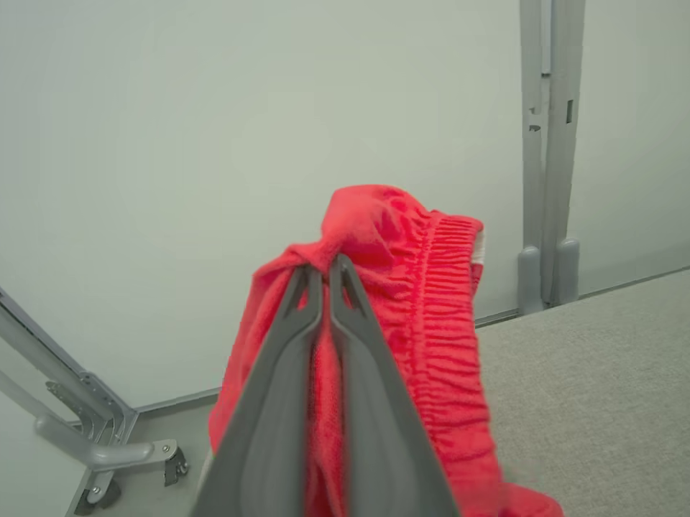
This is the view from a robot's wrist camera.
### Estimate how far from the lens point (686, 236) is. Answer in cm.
68.7 cm

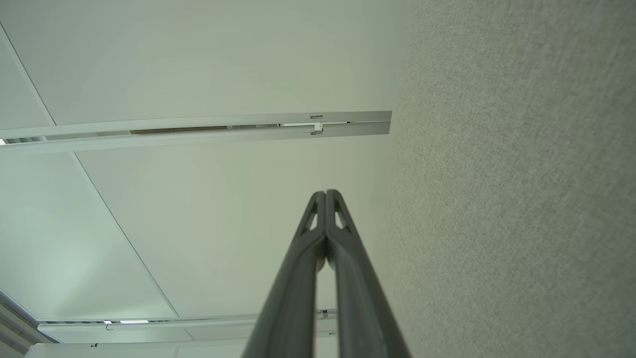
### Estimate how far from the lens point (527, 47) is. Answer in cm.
14.4 cm

